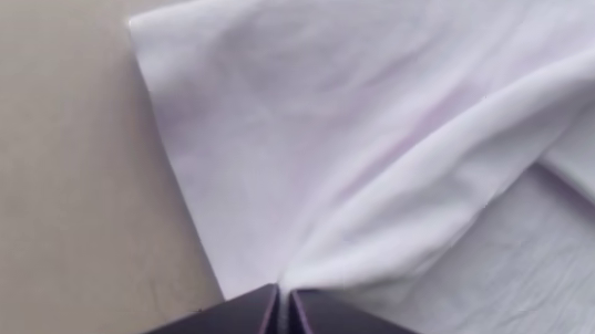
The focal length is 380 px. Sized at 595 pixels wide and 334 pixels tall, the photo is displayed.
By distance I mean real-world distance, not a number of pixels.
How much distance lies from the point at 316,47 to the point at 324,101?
0.021 metres

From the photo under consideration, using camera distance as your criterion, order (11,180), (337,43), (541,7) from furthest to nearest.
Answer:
1. (541,7)
2. (337,43)
3. (11,180)

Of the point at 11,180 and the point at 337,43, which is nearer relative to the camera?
the point at 11,180

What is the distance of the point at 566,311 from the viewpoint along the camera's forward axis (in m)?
0.237

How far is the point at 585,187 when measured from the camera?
23.0 centimetres

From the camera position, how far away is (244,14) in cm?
13.5

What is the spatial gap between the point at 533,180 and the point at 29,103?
265mm

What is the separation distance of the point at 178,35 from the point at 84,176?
0.061 metres

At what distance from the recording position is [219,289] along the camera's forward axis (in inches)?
5.50

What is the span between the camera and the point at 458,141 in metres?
0.155

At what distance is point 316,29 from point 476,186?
102 millimetres

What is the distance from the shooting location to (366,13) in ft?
0.494

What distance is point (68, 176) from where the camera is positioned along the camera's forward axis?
11.9 cm

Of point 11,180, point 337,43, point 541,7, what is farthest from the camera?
point 541,7

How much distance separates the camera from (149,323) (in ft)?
0.424

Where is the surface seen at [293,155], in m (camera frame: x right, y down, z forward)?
(-0.002, -0.004, 0.142)

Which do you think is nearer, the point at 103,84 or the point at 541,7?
the point at 103,84

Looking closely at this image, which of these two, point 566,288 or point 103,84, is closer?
point 103,84

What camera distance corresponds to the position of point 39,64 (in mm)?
113

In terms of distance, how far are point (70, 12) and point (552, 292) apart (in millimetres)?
330

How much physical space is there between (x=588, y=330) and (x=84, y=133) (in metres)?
0.417

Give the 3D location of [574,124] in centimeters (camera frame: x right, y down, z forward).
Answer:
(19.9, -3.4, 22.1)

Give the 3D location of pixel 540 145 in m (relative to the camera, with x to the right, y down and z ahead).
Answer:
(0.149, -0.016, 0.200)
